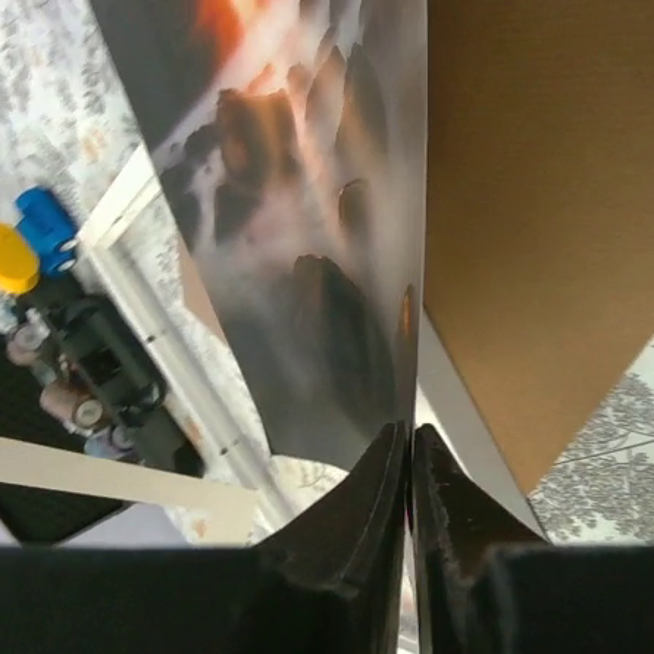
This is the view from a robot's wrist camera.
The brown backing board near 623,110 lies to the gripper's right.
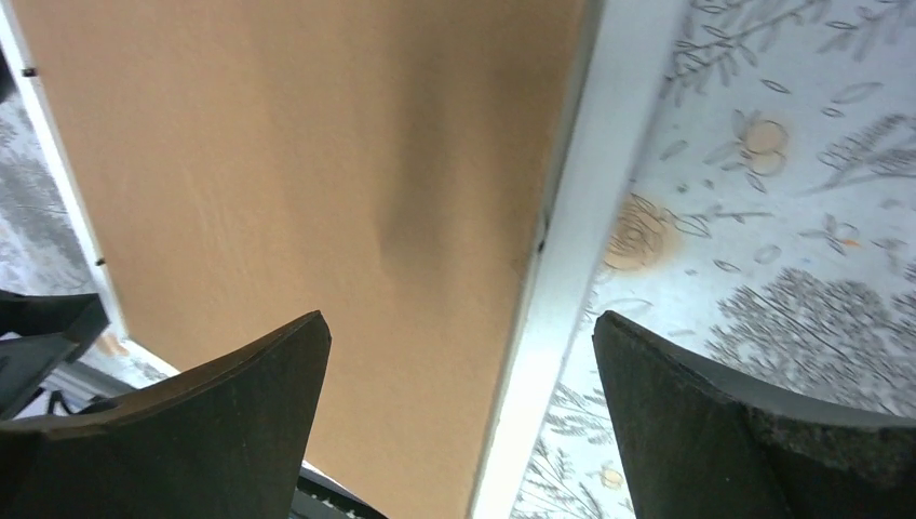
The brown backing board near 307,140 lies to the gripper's left.
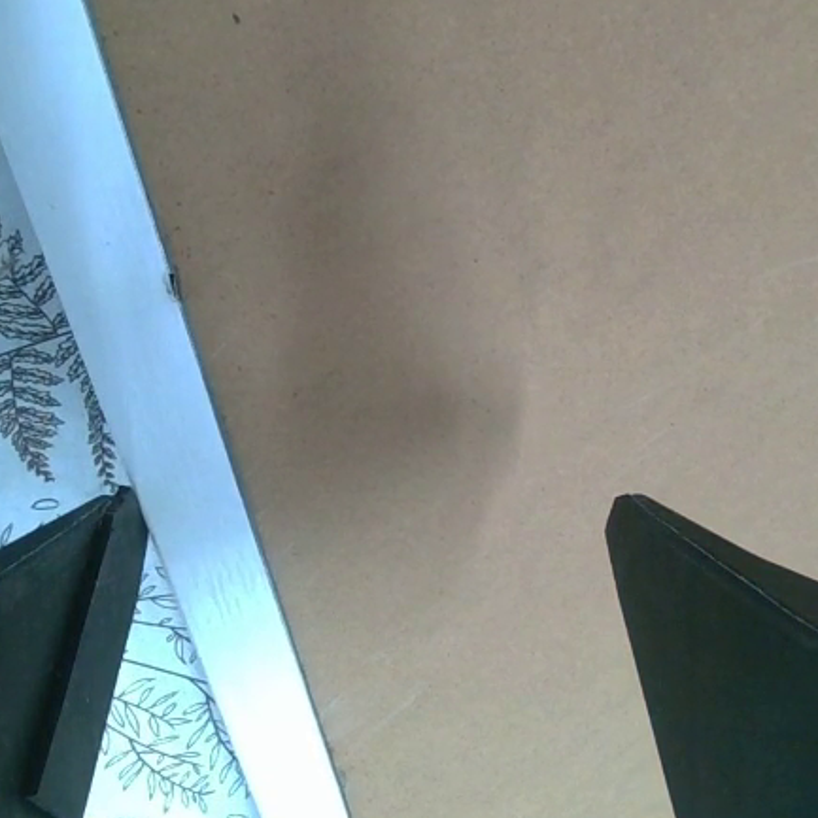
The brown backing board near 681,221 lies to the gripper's right.
